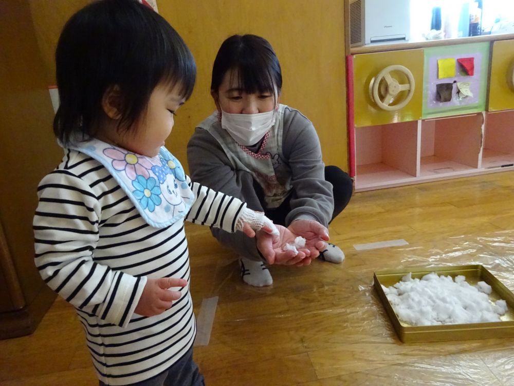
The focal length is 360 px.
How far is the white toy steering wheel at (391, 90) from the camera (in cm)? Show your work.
Edge pixels: (368, 88), (414, 88)
True span ~ 20.0 cm
Apparent span = 414 - 368 = 46 px
Distance = focal length * true span / apparent span = 360 * 20.0 / 46 = 156.5 cm
